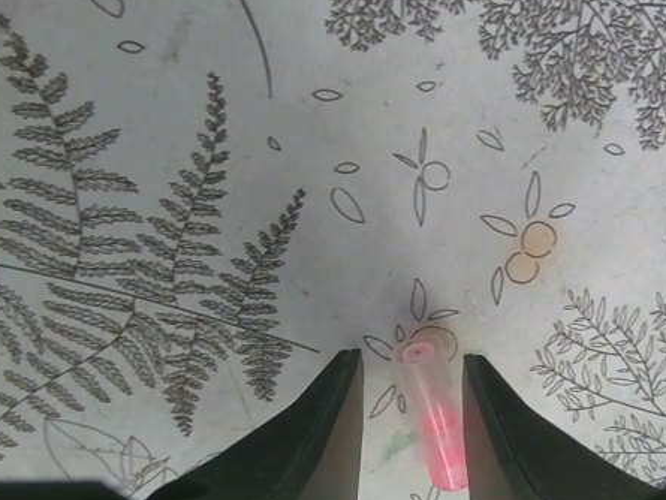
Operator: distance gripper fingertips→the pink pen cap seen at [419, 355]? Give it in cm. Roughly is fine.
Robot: 1
